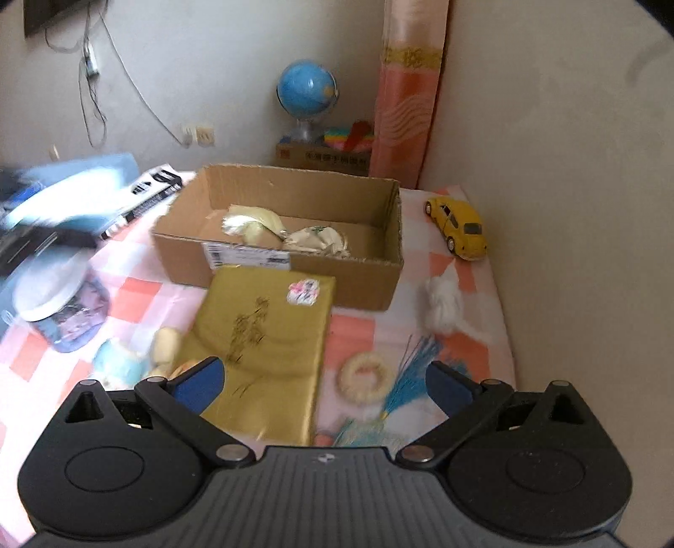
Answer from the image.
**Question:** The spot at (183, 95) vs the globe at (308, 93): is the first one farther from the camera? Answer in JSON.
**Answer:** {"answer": true}

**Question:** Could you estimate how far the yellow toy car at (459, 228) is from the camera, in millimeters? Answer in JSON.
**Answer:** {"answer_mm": 339}

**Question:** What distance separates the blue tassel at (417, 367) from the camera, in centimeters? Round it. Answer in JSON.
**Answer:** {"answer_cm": 25}

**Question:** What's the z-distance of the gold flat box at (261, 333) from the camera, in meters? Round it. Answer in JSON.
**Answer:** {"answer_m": 0.20}

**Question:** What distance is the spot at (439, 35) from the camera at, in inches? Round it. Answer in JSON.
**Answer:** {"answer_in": 21}

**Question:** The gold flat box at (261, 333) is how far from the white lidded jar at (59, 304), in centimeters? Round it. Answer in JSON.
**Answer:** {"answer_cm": 20}

